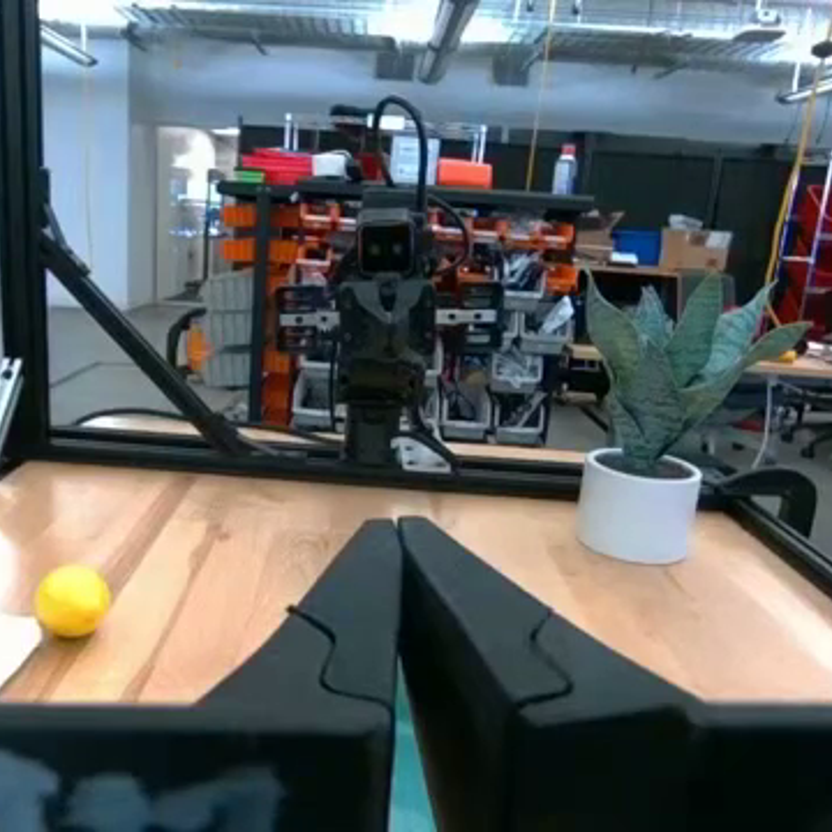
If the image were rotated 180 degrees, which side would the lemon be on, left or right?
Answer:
right
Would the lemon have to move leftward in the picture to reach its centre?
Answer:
no
